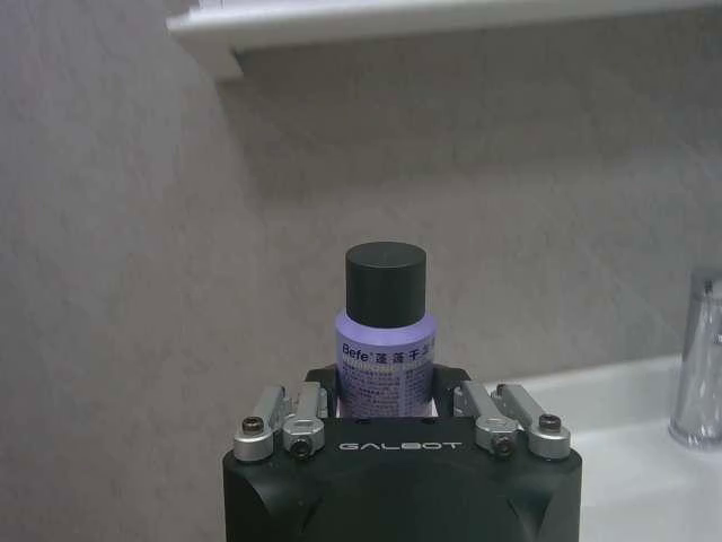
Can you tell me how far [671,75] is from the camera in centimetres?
47.8

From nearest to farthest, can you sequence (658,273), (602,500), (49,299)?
1. (602,500)
2. (49,299)
3. (658,273)

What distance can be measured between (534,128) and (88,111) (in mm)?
463

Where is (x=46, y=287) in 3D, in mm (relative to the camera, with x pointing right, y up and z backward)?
(-340, -12, -476)

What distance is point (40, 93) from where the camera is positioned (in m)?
0.44

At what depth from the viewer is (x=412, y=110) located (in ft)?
1.52

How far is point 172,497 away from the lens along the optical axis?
530 mm

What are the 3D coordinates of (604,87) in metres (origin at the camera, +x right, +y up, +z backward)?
(0.259, 0.203, -0.474)

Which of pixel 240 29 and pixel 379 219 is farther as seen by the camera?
pixel 379 219

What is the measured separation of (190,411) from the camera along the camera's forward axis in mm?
511

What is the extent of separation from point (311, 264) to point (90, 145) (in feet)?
0.84

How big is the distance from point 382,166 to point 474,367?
9.99 inches

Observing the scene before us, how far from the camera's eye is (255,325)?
1.634ft

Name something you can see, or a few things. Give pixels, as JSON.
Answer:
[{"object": "bottle", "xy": [386, 340]}]

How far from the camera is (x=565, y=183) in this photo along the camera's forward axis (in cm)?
49.0

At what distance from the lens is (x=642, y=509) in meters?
0.43

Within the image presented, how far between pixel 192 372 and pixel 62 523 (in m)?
0.25

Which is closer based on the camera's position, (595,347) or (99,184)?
(99,184)
